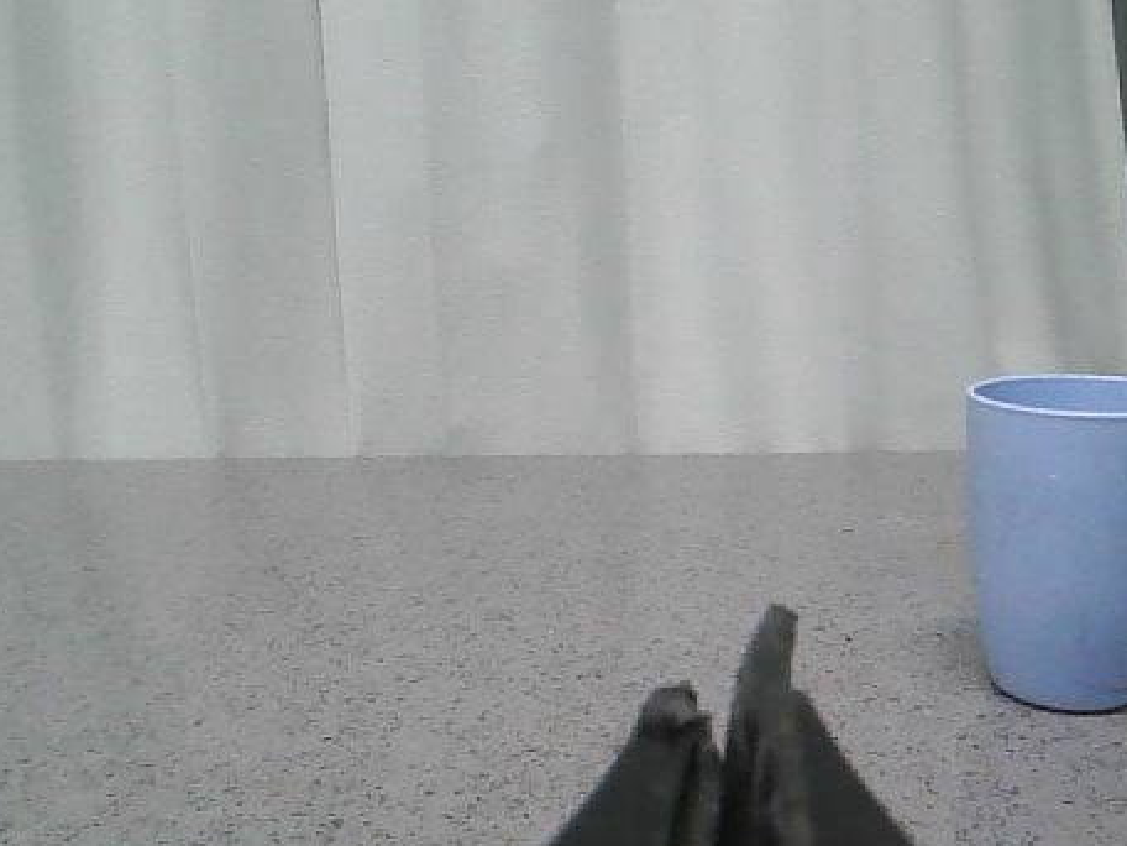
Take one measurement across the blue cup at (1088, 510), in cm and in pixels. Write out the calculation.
True span ≈ 12.1 cm
Opposite edges: (1088, 377), (1088, 711)
Apparent span = 711 - 377 = 334 px
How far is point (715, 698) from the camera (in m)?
0.426
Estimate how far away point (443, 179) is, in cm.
74.5
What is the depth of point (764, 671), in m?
0.117
